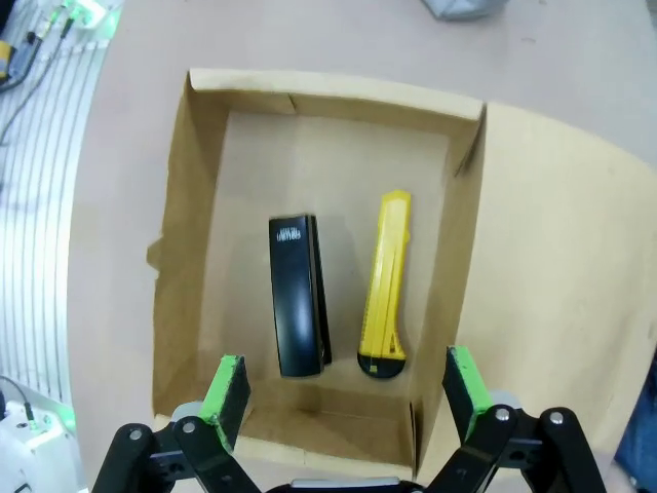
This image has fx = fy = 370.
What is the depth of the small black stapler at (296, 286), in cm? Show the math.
Physical span ~ 10.8 cm
Opposite edges: (289, 217), (307, 376)
Span in pixels = sqrt((307 - 289)**2 + (376 - 217)**2) = 160 px
Depth = focal length * physical span / span in pixels = 370 * 10.8 / 160 = 25.0 cm
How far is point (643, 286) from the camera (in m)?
0.20
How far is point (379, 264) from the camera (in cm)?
26.9
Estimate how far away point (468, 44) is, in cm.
26.8
